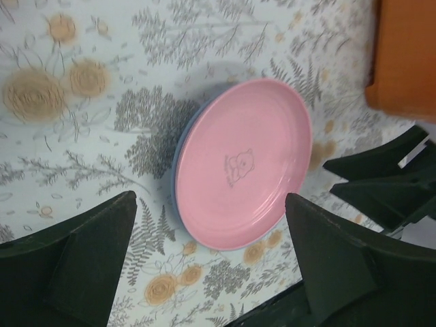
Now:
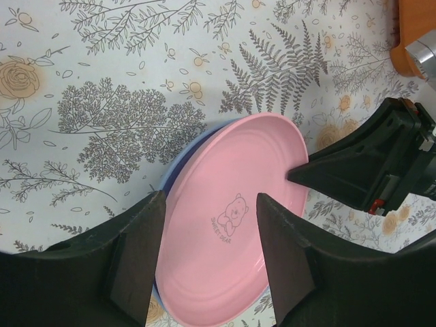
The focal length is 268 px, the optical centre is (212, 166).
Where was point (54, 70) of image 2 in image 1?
[118, 75]
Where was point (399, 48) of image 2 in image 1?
[373, 87]
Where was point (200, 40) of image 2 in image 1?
[234, 63]
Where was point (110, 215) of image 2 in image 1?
[142, 206]
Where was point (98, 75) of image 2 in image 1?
[152, 83]
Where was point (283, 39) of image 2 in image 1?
[293, 69]
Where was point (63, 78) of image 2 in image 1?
[124, 82]
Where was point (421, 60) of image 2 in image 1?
moved
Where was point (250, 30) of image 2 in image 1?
[271, 59]
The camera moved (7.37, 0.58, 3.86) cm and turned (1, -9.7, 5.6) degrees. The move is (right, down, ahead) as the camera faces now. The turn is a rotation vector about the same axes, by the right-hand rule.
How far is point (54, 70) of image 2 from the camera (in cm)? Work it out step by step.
In image 1: (118, 75)
Lens distortion: small
Corrected for the turn = (118, 75) rotated by (-1, 9.7, -5.6) degrees = (159, 91)
Parallax in x = 159 - 54 = 105 px
Pixels from centre = 159 - 212 = -53 px
Depth = (focal length × move right - pixels from centre × move ahead) / parallax = (268 × 7.37 - (-53) × 3.86) / 105 = (1975.16 - (-204.58)) / 105 = 2179.74 / 105 = 20.8 cm
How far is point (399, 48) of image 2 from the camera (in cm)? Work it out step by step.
In image 1: (373, 87)
Lens distortion: small
Corrected for the turn = (373, 87) rotated by (-1, 9.7, -5.6) degrees = (431, 63)
Parallax in x = 431 - 399 = 32 px
Pixels from centre = 431 - 212 = 219 px
Depth = (focal length × move right - pixels from centre × move ahead) / parallax = (268 × 7.37 - 219 × 3.86) / 32 = (1975.16 - 845.34) / 32 = 1129.82 / 32 = 35.3 cm
